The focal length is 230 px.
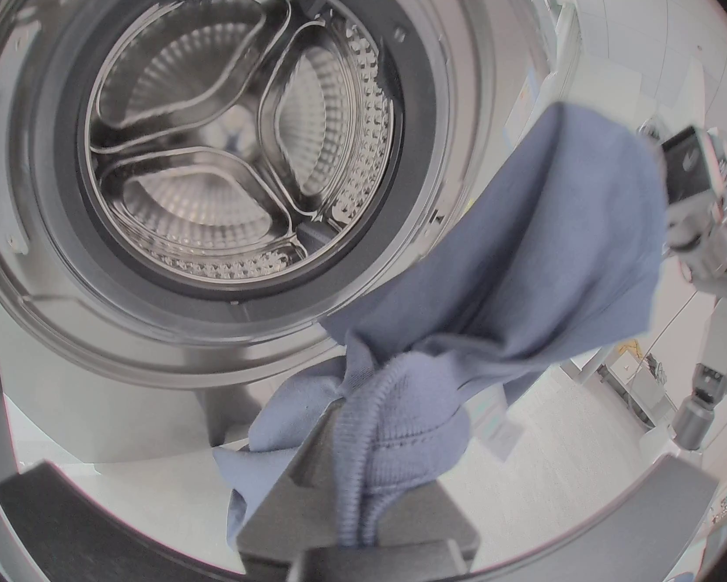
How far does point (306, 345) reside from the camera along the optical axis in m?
0.28

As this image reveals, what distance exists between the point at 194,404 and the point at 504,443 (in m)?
0.86

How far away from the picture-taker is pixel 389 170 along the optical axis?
249mm

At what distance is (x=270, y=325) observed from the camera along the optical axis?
21.6cm

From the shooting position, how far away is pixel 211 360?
198 millimetres

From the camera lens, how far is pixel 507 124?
0.725 feet

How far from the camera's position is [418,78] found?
0.15 meters

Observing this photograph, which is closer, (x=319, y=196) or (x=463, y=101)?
(x=463, y=101)

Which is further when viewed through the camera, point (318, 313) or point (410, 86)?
point (318, 313)

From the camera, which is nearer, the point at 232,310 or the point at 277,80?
the point at 232,310

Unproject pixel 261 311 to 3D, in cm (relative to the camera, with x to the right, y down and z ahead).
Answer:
(-10.6, 2.2, 22.4)

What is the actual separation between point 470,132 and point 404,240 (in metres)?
0.15

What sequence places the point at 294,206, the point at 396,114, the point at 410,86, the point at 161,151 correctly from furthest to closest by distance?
1. the point at 294,206
2. the point at 161,151
3. the point at 396,114
4. the point at 410,86

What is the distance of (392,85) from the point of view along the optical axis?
173mm

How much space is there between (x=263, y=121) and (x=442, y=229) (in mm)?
342

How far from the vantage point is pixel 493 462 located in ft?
1.74

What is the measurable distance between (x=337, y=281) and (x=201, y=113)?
0.34 m

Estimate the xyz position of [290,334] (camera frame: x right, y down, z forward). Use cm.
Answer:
(-8.0, 4.8, 24.2)

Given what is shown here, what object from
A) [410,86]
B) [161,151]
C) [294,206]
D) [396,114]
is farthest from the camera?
[294,206]

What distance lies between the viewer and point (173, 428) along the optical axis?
8.58 inches

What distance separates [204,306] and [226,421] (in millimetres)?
208

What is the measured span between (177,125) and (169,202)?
132 mm

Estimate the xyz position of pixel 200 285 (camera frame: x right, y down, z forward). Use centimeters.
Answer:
(-17.1, -0.5, 20.6)
